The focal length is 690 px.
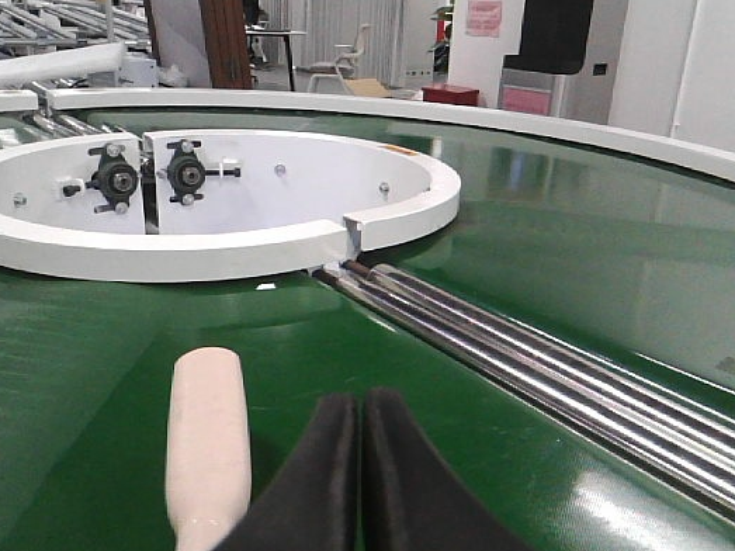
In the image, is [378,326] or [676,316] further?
[676,316]

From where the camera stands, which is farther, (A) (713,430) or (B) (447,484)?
(A) (713,430)

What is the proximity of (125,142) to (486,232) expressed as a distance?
22.89 inches

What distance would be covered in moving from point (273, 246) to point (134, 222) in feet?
1.75

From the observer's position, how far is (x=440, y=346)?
1.842 ft

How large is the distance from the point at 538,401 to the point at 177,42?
6.859ft

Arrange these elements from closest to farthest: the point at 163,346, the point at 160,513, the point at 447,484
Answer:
the point at 447,484 → the point at 160,513 → the point at 163,346

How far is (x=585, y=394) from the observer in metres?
0.50

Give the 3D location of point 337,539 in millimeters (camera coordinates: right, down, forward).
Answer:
(-3, 29, 76)

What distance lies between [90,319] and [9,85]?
59.99 inches

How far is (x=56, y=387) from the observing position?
1.545 ft

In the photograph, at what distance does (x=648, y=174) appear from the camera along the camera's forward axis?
1223mm

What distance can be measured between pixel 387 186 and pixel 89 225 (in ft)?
1.50

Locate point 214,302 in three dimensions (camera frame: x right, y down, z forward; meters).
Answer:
(-0.135, 0.024, 0.611)

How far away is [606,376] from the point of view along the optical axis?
1.737 ft

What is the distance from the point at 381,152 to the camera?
1106 mm

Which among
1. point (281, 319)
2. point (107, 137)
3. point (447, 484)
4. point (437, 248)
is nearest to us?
point (447, 484)

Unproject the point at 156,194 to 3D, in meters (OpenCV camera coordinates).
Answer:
(-0.344, -0.133, 1.130)

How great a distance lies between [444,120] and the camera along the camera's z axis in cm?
166.0

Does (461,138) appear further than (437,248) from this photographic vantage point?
Yes

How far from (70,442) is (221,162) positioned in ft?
2.64

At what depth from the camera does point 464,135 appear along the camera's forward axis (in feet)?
4.96

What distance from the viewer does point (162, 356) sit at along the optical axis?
517 mm
